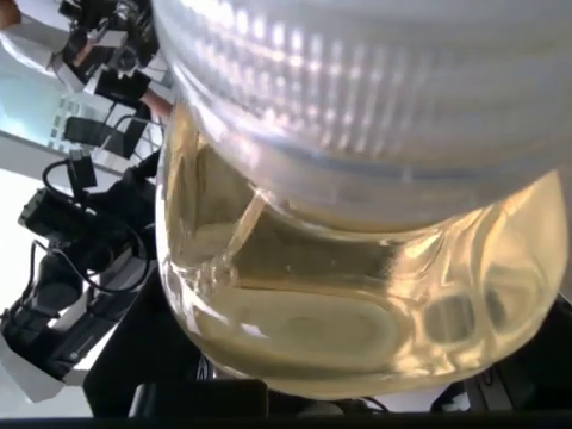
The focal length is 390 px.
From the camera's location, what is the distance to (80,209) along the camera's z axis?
20.91 inches

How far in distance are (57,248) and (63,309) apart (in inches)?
3.67

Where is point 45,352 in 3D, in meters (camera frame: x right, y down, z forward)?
(-0.342, 0.197, 0.550)

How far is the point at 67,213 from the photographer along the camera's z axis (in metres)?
0.519

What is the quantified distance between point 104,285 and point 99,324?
6.4 centimetres

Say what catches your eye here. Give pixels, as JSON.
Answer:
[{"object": "liquid", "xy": [361, 274]}]

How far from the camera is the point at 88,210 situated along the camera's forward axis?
0.535 meters

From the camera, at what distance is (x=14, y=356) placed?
0.529 metres

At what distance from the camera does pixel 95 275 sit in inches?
21.55

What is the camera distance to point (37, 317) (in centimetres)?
53.9

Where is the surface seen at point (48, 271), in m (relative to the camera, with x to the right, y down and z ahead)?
(-0.324, 0.077, 0.526)

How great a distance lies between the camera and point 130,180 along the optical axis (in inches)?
22.01

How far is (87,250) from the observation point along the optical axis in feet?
1.752
